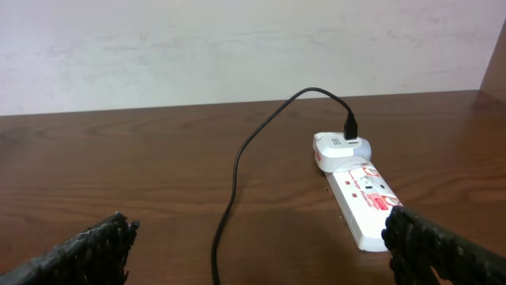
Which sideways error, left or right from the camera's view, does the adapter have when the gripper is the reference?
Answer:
Right.
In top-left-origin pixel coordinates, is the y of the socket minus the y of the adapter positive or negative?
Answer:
Positive.
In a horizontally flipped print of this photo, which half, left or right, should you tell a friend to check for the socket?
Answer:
Left.
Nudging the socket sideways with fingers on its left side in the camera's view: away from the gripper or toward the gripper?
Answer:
Away from the gripper.
